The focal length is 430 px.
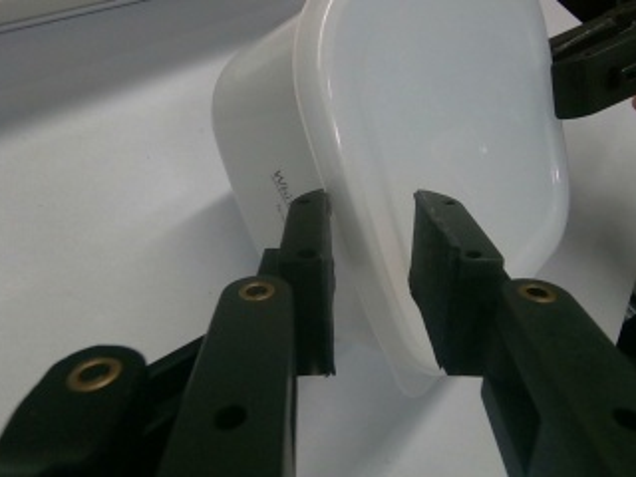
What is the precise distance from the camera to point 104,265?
0.156 metres

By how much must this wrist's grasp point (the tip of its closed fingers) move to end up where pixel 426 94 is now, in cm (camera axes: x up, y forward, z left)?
(4.4, 1.4, -1.5)

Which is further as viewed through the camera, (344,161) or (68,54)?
(68,54)

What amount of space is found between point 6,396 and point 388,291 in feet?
0.373

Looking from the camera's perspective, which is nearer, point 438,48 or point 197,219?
point 438,48

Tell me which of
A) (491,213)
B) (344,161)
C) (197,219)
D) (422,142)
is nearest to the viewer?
(344,161)

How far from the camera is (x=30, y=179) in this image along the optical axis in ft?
0.529

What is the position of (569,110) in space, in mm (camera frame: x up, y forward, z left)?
(49, 160, -97)

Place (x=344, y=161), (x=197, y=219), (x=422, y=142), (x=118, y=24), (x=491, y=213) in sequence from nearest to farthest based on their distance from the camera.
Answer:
(x=344, y=161)
(x=422, y=142)
(x=491, y=213)
(x=197, y=219)
(x=118, y=24)

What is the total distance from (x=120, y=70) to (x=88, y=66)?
0.012 metres

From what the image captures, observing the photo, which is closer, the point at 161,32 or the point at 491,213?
the point at 491,213

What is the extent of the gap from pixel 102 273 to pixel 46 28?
119 millimetres

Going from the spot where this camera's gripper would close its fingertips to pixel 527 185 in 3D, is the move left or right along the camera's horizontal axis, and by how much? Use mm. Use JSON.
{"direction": "right", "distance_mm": 63}

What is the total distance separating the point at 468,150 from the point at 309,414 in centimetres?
10.7

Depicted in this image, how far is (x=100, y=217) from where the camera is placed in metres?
0.163

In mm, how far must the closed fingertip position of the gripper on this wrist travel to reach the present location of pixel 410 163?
26

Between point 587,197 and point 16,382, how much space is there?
12.79 inches

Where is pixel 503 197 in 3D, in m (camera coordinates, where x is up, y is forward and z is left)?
(0.015, 0.150, -0.066)

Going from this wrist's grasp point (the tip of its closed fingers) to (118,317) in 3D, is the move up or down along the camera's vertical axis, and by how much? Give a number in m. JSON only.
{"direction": "down", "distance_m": 0.024}

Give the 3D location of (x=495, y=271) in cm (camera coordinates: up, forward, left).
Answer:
(-0.6, 7.1, -3.0)

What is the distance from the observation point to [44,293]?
145 mm

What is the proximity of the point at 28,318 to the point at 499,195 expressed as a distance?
16.0cm

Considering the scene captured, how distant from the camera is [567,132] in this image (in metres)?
0.320

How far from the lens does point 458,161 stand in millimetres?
135

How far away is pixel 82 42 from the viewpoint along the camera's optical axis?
19.8cm

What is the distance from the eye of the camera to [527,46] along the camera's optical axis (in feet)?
0.504

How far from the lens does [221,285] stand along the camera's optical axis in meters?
0.167
